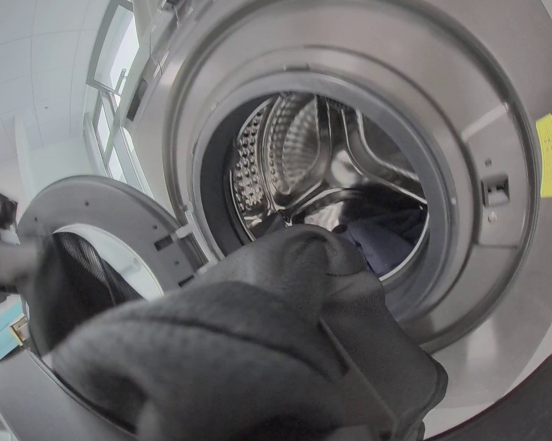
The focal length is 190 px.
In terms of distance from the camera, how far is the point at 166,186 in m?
0.310

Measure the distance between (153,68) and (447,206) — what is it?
373mm

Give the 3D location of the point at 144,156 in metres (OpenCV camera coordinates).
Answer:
(-0.258, -0.120, 0.320)

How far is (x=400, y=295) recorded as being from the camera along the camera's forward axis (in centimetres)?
18.8

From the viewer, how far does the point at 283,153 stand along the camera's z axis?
20.08 inches

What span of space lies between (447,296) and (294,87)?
236 millimetres

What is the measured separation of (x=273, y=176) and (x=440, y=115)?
48.9 cm

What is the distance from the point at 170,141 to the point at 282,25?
0.738 feet

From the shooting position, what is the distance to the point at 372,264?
29.4 centimetres

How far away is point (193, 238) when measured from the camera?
32.7 cm

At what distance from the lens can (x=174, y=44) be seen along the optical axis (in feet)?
0.530

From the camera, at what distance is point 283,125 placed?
47.2cm

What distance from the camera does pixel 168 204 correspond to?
1.100 feet

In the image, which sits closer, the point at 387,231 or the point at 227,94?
the point at 227,94

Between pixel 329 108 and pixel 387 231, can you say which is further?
pixel 329 108

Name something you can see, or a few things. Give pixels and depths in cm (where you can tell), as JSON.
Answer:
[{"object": "fabric", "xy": [264, 349]}, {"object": "drum", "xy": [315, 157], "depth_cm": 43.9}]

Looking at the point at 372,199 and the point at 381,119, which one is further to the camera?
the point at 372,199

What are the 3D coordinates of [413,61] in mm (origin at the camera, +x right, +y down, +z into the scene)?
(90, -104, 82)
